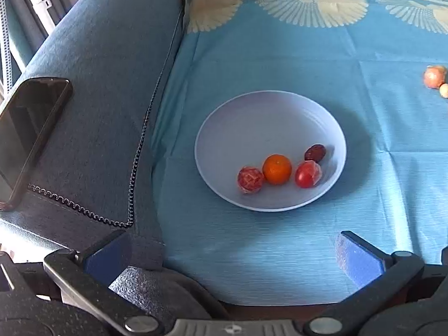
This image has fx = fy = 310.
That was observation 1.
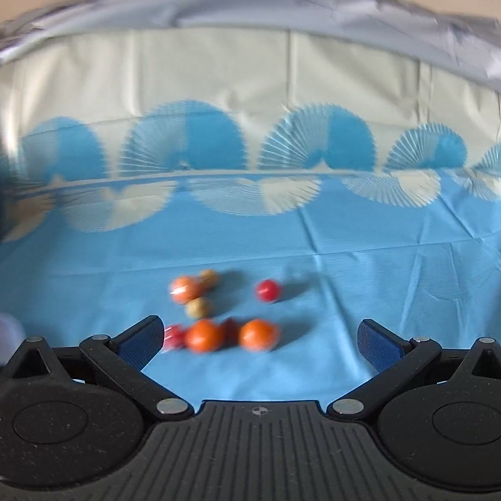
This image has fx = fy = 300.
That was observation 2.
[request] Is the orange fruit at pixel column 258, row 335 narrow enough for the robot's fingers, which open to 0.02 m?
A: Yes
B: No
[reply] B
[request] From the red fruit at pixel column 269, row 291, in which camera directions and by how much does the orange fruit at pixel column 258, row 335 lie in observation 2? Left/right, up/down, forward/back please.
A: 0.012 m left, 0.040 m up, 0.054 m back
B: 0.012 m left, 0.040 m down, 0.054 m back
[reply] B
